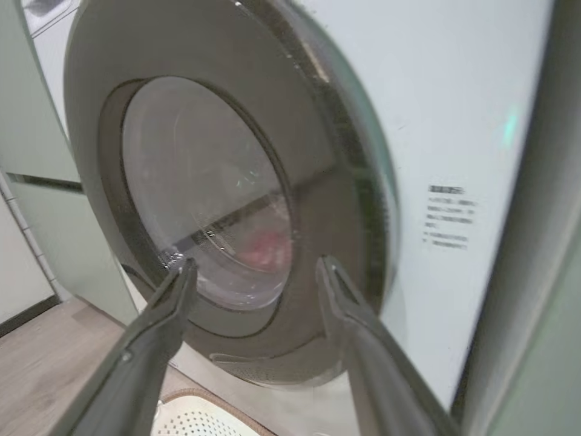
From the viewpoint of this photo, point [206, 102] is 303 mm away.
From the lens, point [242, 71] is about 227 mm away.
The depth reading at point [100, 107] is 350 mm.
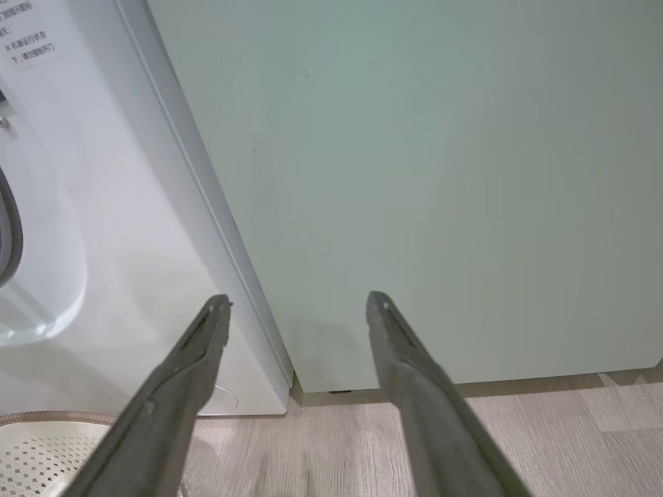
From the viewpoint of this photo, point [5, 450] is 397 mm away.
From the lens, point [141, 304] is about 308 mm away.
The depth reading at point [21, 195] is 248 mm.
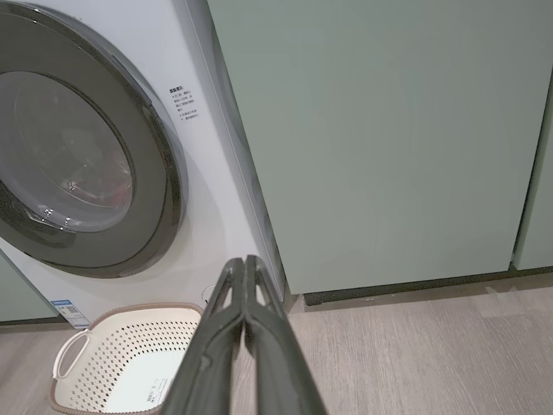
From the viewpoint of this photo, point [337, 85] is 445 mm away.
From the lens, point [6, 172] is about 548 mm away.
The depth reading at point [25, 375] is 757 mm.
